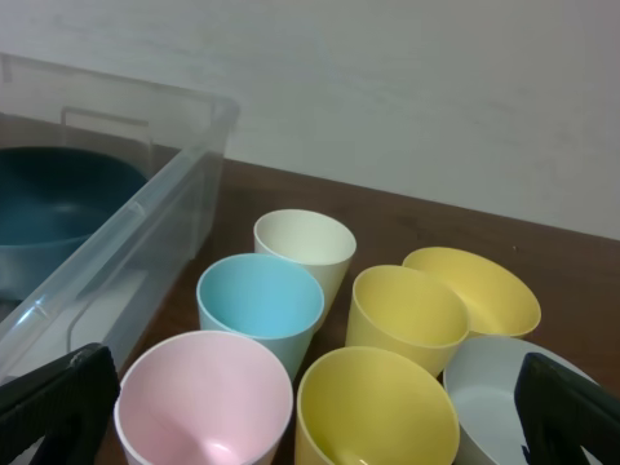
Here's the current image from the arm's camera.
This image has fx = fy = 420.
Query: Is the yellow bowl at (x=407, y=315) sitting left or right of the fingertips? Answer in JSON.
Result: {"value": "right"}
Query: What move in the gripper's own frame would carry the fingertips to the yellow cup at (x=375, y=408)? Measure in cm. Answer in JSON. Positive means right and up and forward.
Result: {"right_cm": 3.7, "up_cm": -12.0, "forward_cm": 10.3}
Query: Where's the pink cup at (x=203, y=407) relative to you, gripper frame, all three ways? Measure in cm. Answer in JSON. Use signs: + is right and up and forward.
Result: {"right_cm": -6.1, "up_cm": -11.9, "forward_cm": 10.2}
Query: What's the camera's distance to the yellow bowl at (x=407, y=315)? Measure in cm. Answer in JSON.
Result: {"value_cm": 31.1}
